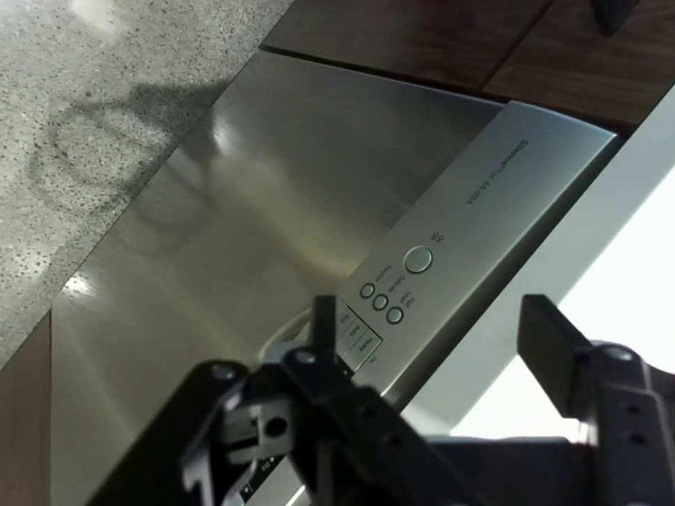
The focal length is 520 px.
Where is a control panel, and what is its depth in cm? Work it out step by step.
Position in the image: (475, 211)
Opposite edges: (353, 371), (561, 118)
Size in pixels = sqrt((561 - 353)^2 + (371 - 118)^2) = 328 px
Real size ≈ 23.1 cm
Depth = focal length * real size / size in pixels = 520 * 23.1 / 328 = 36.6 cm
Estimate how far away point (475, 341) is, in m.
0.33
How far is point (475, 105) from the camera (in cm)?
44.1
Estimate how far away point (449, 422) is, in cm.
31.0
